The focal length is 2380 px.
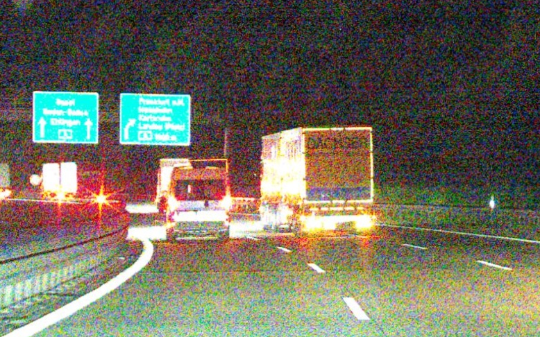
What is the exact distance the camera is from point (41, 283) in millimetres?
34061

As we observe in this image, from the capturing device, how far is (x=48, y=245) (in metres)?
32.5

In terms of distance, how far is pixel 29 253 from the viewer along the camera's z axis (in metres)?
30.2

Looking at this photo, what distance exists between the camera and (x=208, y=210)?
76985mm

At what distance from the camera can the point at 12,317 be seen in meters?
29.7
